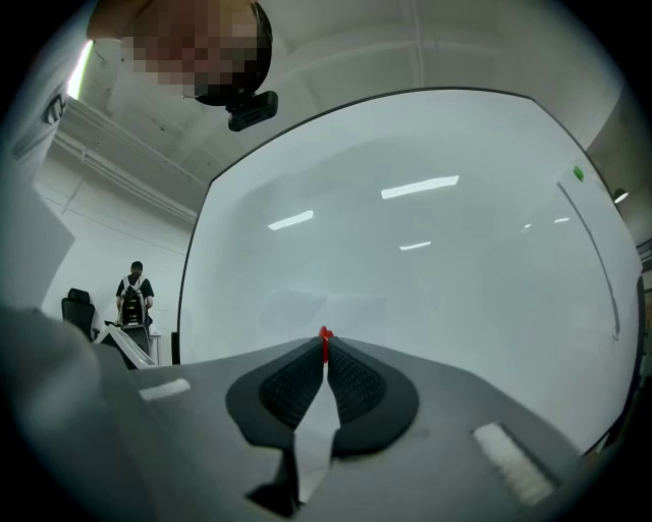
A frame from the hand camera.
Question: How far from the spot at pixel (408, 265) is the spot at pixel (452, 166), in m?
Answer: about 0.170 m

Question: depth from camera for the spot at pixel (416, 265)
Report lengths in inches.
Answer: about 6.3 in

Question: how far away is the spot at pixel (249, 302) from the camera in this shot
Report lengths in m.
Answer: about 0.240 m

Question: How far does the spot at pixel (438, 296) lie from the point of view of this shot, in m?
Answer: about 0.141 m

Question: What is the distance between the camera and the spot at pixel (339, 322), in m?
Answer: about 0.175 m

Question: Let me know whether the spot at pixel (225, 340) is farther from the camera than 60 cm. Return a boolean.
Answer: false

